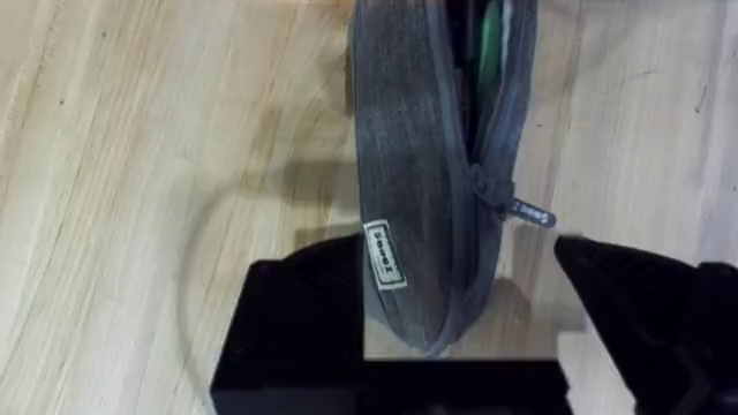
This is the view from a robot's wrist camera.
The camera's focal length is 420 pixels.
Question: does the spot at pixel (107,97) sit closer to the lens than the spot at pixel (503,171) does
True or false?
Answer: false

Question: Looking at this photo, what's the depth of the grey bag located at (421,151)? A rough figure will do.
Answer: 8 inches

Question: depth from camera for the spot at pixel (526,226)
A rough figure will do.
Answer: 10 inches

